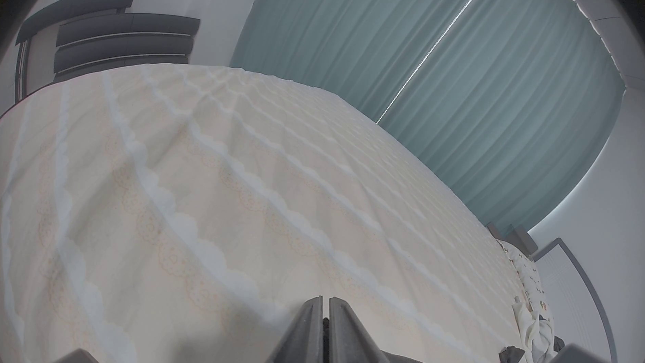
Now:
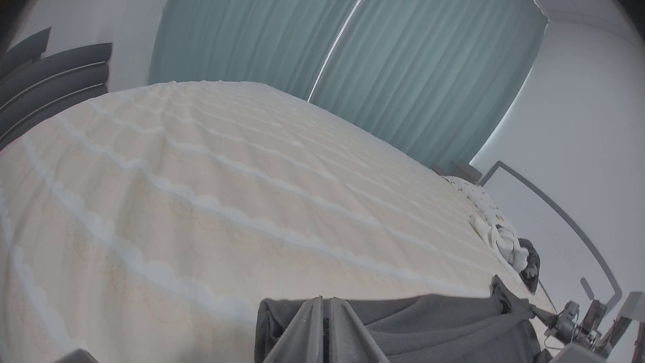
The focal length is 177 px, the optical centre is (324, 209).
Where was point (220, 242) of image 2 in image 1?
[173, 295]
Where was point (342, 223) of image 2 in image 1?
[361, 305]
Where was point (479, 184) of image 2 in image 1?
[532, 258]
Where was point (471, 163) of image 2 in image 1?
[530, 232]
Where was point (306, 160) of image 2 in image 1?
[349, 194]
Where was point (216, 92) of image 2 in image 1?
[281, 89]
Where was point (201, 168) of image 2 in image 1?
[205, 176]
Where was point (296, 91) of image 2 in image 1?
[367, 109]
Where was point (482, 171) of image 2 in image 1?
[539, 245]
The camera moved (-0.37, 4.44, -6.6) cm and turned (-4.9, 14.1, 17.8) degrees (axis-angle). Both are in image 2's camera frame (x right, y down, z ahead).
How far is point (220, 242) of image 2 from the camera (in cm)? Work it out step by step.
In image 1: (173, 295)
Lens distortion: too large to triangulate
Depth ~ 12.6 cm
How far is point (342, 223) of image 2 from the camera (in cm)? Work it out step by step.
In image 1: (361, 305)
Lens distortion: too large to triangulate
Depth ~ 21.7 cm
